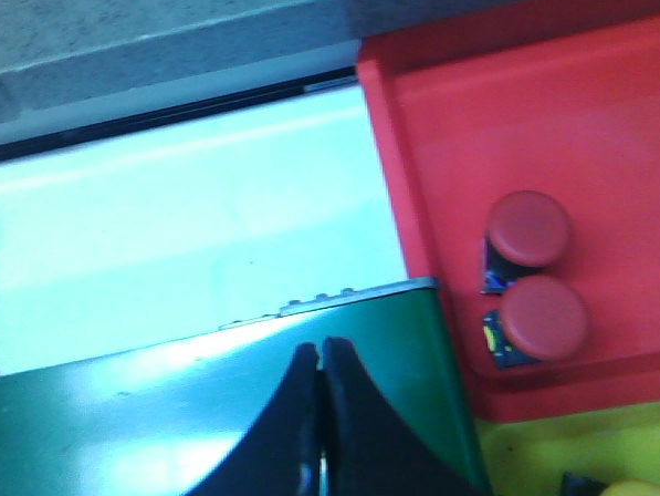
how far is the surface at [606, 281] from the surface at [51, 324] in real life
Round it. About 14 in.
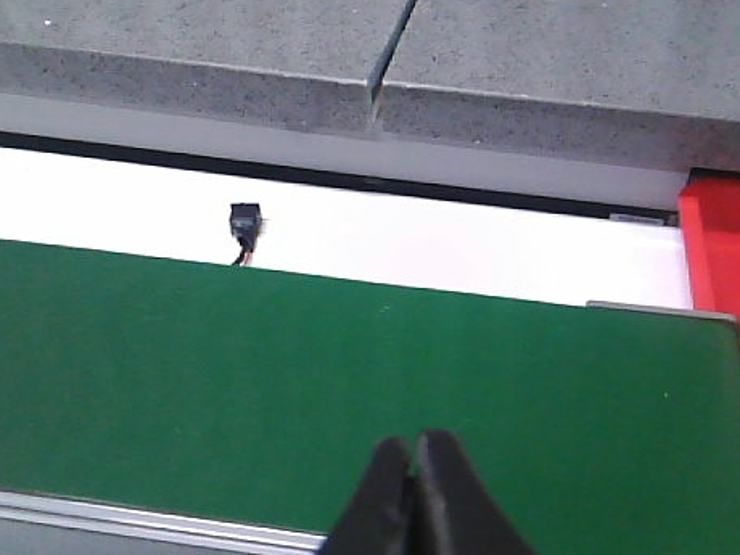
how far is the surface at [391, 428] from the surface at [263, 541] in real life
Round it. About 3 in.
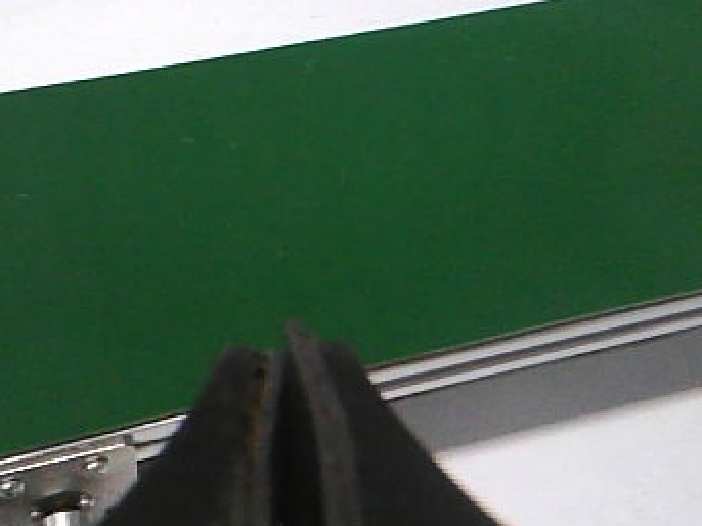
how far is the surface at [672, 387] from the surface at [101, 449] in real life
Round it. About 9 in.
